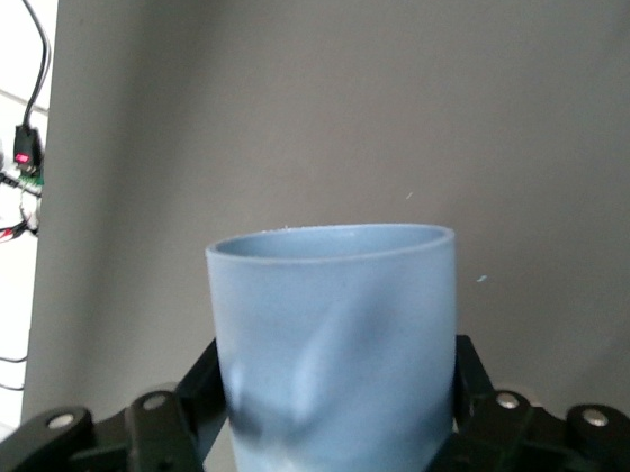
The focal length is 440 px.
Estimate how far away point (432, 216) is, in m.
0.57
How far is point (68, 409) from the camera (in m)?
0.11
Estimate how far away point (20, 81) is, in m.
0.59
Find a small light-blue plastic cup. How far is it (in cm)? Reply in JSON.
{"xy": [335, 315], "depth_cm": 10.2}
